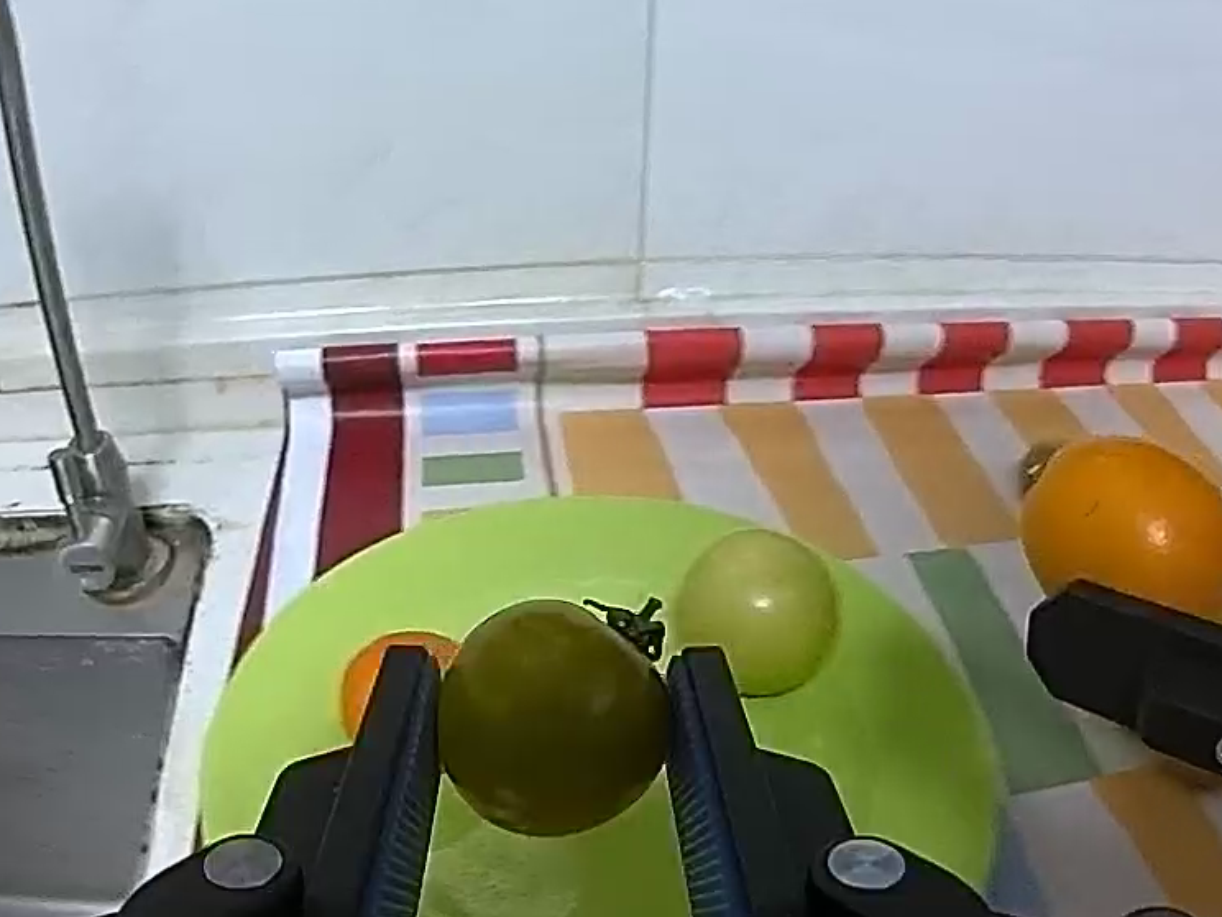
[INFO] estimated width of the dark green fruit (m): 0.03
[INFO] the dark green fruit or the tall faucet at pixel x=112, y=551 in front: dark green fruit
